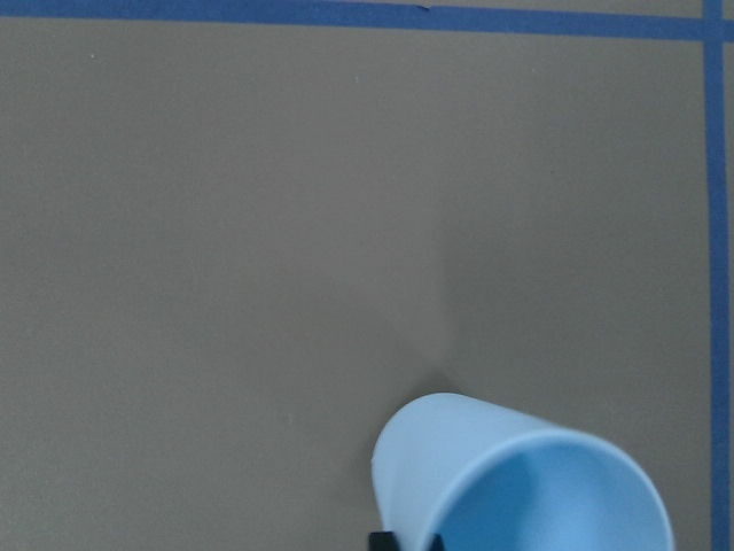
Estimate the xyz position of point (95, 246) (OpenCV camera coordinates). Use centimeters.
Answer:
(-10.3, -1.2, 20.2)

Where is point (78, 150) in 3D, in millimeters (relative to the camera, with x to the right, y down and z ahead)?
(-109, -48, 200)

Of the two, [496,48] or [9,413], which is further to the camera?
[496,48]

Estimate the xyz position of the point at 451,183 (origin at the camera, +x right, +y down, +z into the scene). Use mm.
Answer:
(35, -40, 222)

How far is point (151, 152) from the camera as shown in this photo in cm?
20.4

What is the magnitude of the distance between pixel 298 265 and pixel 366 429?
2.87 inches

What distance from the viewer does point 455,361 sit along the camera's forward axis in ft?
0.737

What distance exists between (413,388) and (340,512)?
2.32 inches

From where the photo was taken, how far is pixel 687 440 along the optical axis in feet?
0.795

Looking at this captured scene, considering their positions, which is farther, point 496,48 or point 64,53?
point 496,48

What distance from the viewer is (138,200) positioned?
20.4 centimetres

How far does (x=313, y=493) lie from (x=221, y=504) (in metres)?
0.036

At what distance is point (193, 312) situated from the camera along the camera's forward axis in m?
0.208

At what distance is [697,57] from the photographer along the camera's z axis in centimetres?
23.8

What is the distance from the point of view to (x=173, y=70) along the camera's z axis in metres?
0.204

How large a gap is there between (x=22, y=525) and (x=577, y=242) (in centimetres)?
25.0

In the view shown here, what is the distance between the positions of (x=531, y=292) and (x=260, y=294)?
0.114 meters

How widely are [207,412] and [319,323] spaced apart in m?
0.056

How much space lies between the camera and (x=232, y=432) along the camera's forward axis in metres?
0.212

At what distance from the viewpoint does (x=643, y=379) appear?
238 mm
